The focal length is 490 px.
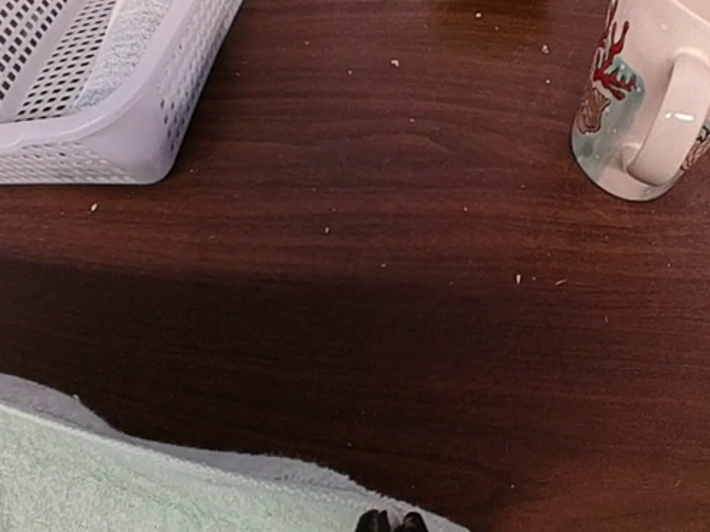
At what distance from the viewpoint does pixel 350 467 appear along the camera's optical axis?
0.217m

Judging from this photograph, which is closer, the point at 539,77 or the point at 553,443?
the point at 553,443

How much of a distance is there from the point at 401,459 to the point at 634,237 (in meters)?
0.181

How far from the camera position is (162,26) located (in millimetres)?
200

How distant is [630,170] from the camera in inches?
7.04

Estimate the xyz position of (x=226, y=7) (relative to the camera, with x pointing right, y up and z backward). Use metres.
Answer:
(-0.092, 0.180, -0.302)

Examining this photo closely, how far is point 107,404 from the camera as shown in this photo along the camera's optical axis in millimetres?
237

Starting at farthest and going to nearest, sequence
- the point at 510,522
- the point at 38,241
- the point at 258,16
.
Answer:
1. the point at 258,16
2. the point at 38,241
3. the point at 510,522

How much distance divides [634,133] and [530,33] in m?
0.159

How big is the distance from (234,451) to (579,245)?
0.699 feet

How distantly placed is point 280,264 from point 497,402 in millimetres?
134

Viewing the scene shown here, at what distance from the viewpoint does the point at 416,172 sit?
0.279 m

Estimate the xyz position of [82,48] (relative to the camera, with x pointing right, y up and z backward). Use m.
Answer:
(-0.240, 0.189, -0.353)

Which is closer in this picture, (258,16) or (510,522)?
(510,522)

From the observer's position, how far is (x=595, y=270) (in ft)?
0.807

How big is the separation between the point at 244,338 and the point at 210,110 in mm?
162

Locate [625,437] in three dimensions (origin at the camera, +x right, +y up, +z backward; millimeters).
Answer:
(135, -86, -208)

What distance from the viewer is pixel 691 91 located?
0.142 m

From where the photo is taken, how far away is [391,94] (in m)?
0.305

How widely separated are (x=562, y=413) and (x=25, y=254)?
1.122 ft

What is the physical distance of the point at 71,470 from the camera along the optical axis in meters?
0.219

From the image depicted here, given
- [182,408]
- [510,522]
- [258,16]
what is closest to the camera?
[510,522]

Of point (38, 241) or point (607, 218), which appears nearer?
point (607, 218)
